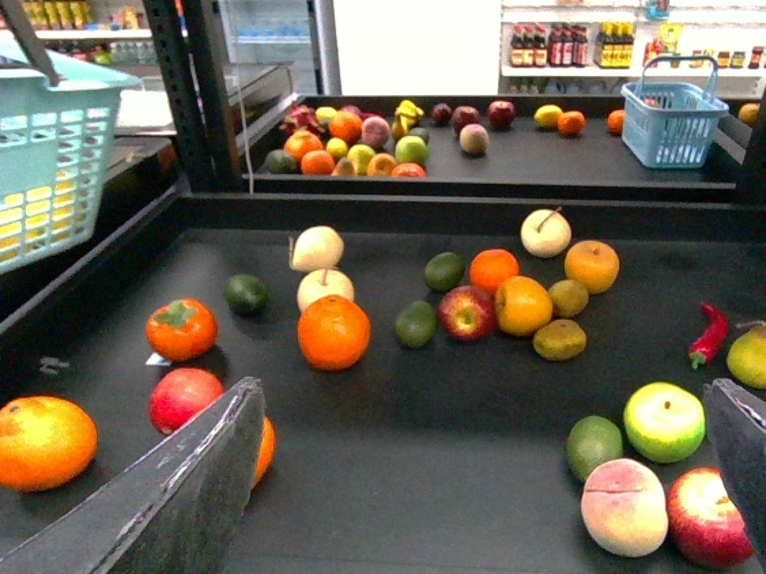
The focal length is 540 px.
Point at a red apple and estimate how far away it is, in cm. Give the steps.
Location: (465, 313)
Edge pixels: (438, 313), (494, 313)
Size in the image = 494 - 438 = 56 px
Physical size ≈ 7.8 cm
Depth = focal length · physical size / size in the image = 540 · 7.8 / 56 = 75.2 cm
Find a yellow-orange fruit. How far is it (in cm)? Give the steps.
Location: (524, 304)
Edge pixels: (523, 276), (523, 336)
Size in the image = 336 - 276 = 60 px
Physical size ≈ 8.6 cm
Depth = focal length · physical size / size in the image = 540 · 8.6 / 60 = 77.4 cm
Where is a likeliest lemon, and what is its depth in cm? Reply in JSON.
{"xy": [547, 117], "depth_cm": 166.7}
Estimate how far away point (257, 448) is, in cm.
10.0
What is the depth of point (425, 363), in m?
0.736
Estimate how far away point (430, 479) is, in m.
0.577
